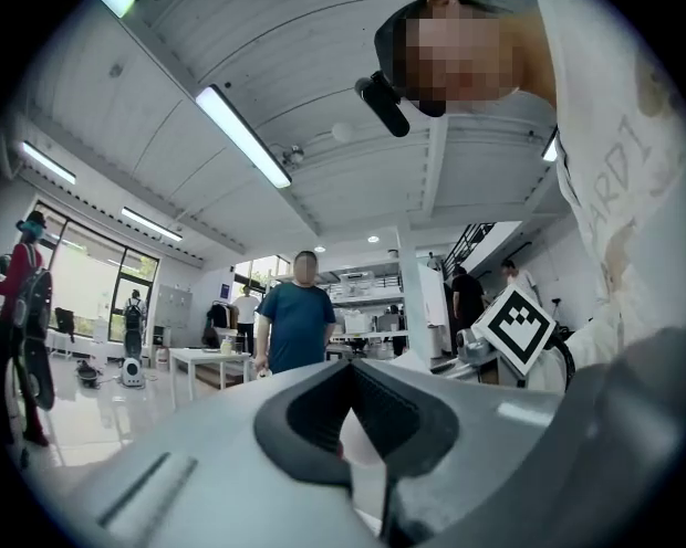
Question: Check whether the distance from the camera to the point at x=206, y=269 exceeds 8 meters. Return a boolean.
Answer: false

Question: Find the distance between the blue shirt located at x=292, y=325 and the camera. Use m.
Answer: Roughly 1.10 meters.

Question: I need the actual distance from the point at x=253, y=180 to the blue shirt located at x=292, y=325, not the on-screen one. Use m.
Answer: Roughly 1.95 meters.

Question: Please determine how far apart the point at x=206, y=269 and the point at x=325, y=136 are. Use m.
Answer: I'd say 4.67 meters.

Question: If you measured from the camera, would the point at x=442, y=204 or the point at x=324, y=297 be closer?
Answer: The point at x=324, y=297 is nearer.

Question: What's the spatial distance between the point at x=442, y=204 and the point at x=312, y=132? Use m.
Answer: Roughly 2.18 meters.

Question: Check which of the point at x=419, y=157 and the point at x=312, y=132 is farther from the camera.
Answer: The point at x=419, y=157 is deeper.

